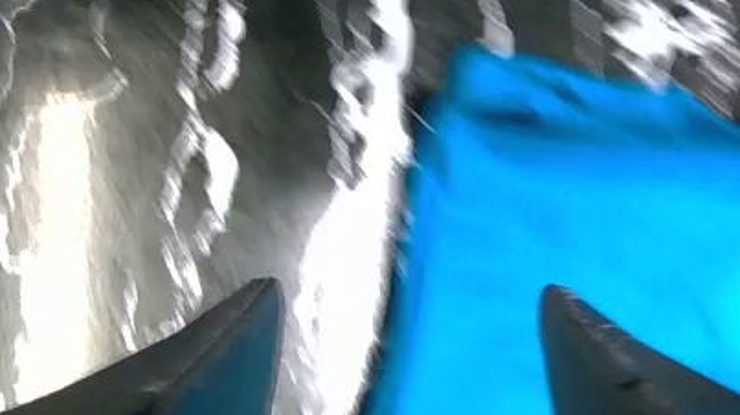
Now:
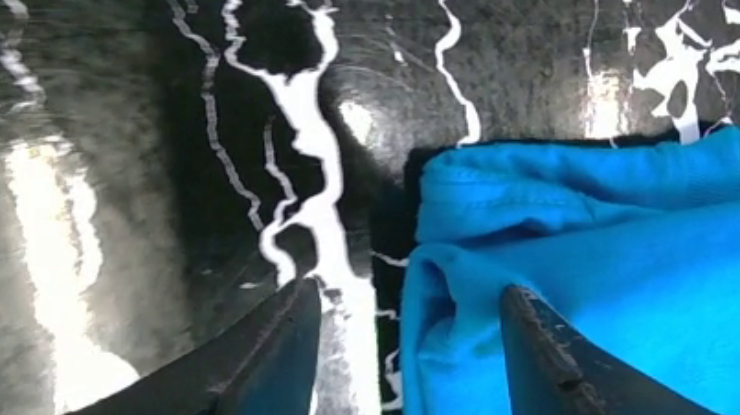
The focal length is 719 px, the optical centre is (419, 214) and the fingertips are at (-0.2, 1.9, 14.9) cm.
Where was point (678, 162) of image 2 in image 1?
[640, 104]
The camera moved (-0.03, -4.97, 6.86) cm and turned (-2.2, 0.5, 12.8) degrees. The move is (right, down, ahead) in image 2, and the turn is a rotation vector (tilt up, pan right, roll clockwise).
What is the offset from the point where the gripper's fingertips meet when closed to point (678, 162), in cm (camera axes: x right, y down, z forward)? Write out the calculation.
Match in image 1: (640, 104)
Lens distortion: small
With the camera's turn undone = (640, 104) rotated by (2.2, -0.5, -12.8) degrees = (602, 30)
Disparity in y = 30 - 162 = -132 px
Pixels from centre = 30 - 214 = -184 px
Depth = (focal length * move down - pixels from centre * move ahead) / disparity = (719 * (-4.97) - (-184) * 6.86) / (-132) = (-3573.43 - (-1262.24)) / (-132) = -2311.19 / (-132) = 17.5 cm
Right of the camera = (x - centre x) * depth / focal length = (678 - 419) * 17.5 / 719 = 6.3 cm
Down from the camera = (y - centre y) * depth / focal length = (162 - 214) * 17.5 / 719 = -1.3 cm
Offset = (right, down, depth) - fingertips = (6.3, -1.3, 17.5) - (-0.2, 1.9, 14.9) = (6.5, -3.2, 2.6) cm
Would the fingertips close on that exact spot? no
